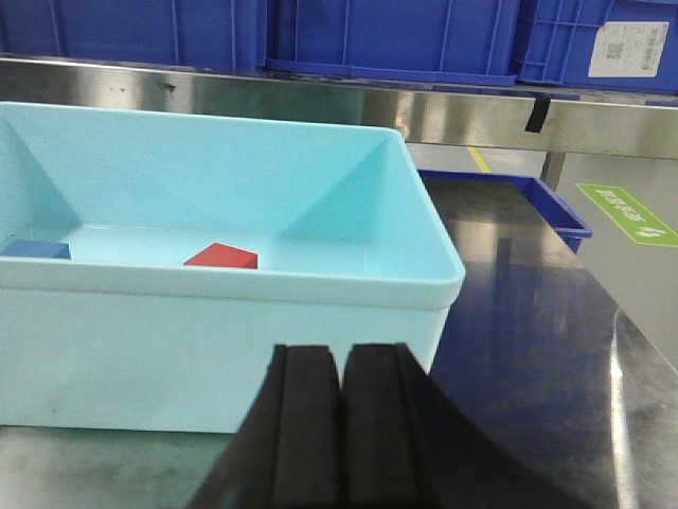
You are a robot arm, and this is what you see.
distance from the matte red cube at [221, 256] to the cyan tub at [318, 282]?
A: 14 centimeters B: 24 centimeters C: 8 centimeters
A
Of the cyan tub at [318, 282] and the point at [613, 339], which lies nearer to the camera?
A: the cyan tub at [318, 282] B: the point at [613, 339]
A
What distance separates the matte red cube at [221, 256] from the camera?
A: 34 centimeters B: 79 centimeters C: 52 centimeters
A
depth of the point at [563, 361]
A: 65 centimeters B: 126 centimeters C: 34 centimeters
C
